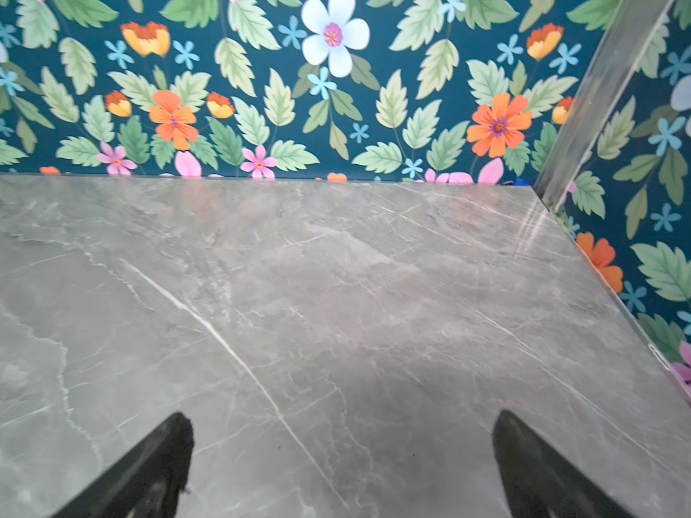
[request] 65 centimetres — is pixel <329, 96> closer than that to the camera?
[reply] Yes
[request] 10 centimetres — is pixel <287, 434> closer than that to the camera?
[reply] No
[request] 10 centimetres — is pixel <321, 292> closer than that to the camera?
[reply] No
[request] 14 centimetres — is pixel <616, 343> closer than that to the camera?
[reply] No
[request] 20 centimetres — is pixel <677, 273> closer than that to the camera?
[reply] No
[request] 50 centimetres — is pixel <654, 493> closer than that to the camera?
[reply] Yes
